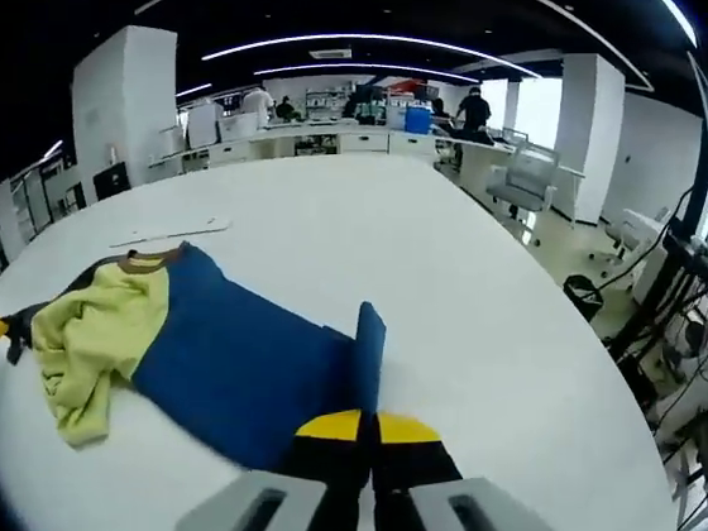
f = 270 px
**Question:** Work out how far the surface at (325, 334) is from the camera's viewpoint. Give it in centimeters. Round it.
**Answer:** 20 centimeters

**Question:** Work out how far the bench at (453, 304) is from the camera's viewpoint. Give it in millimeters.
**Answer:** 241 millimeters

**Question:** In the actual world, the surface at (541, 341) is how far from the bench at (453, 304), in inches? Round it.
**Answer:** 4 inches

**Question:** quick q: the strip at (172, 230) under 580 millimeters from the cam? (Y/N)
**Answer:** Y

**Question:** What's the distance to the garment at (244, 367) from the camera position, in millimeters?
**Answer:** 173 millimeters

